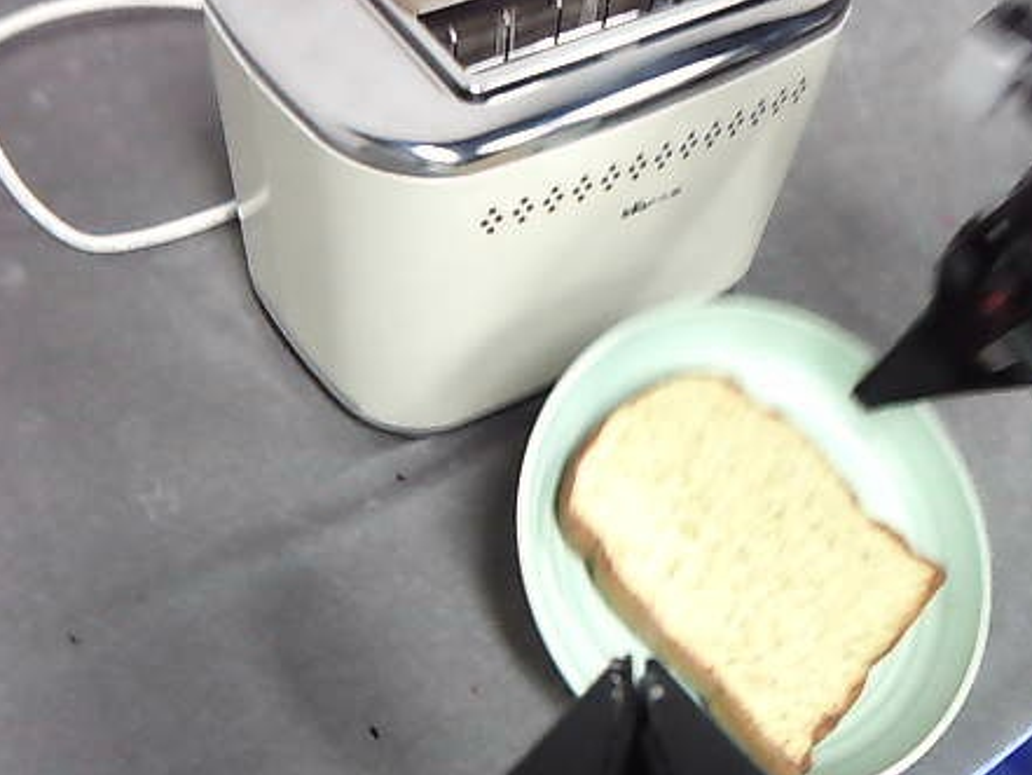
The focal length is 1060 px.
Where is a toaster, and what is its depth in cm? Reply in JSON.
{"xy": [490, 172], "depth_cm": 36.5}
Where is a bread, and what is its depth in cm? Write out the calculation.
Pixel: (714, 523)
Endpoints: (604, 420), (865, 682)
Size in pixels = √((865 - 604)² + (682 - 420)²) = 370 px
Actual size ≈ 15.3 cm
Depth = focal length · actual size / size in pixels = 1060 · 15.3 / 370 = 43.8 cm
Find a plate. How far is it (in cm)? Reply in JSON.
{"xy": [787, 354], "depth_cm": 49.4}
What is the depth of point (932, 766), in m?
0.455
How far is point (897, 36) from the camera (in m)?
0.741
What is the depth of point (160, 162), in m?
0.570
